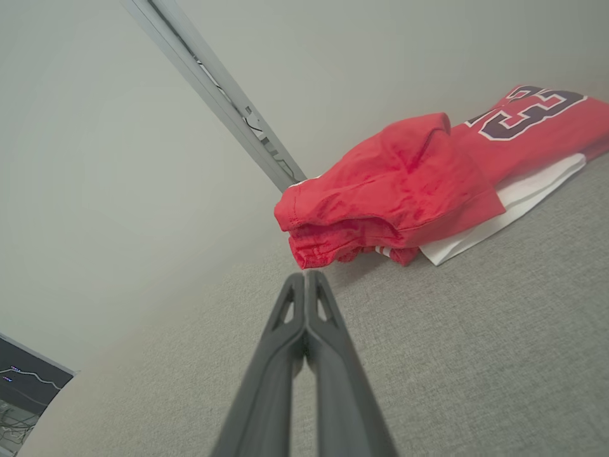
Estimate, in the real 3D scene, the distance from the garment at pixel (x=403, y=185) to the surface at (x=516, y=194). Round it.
0.08 metres.
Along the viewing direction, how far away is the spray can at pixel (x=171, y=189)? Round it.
I can't tell, because I don't see any spray can.
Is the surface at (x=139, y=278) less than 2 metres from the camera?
Yes.
